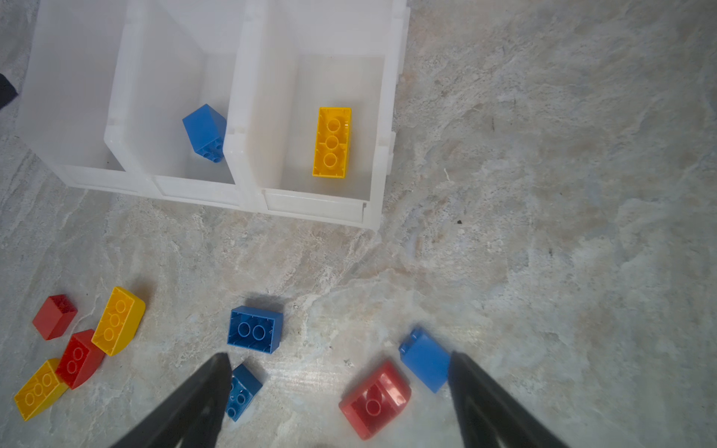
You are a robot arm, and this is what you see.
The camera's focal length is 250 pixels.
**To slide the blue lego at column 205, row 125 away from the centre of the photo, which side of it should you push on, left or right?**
right

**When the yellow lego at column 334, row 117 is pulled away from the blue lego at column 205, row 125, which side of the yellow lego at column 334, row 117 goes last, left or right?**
left

